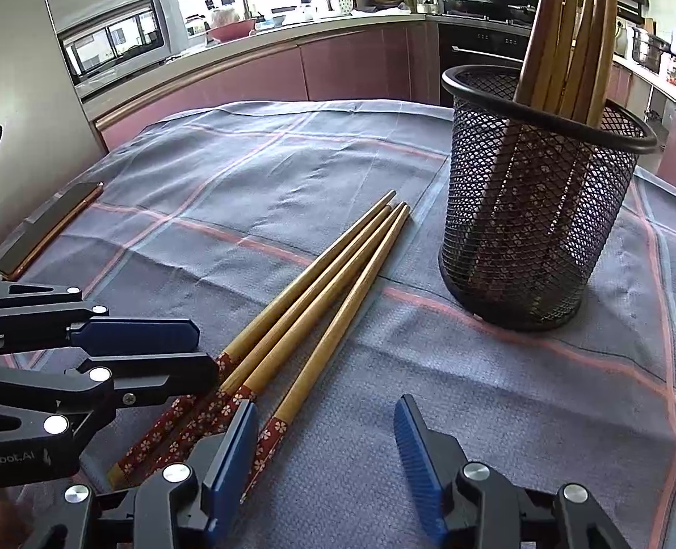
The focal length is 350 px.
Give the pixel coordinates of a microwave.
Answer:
[118, 37]

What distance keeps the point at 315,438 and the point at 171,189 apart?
9.96 inches

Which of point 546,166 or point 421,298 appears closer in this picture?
point 546,166

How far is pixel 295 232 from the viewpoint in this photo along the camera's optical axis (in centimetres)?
20.9

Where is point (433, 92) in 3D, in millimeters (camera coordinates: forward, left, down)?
(2115, -659, -1273)

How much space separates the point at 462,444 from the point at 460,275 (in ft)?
0.255

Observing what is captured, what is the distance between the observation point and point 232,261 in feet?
0.646

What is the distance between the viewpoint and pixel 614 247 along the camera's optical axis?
6.71 inches

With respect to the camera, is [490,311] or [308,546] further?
[490,311]

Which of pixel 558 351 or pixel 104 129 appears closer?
pixel 558 351

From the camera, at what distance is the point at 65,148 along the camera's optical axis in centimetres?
43.2

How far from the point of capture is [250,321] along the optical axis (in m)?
0.163

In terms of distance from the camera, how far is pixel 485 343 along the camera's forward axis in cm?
14.0

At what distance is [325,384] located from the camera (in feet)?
0.444

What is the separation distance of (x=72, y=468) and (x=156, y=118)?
794 millimetres

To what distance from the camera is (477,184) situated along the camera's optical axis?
0.123m

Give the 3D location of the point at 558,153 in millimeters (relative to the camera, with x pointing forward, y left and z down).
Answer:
(89, -68, -40)

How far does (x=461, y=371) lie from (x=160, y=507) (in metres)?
0.117
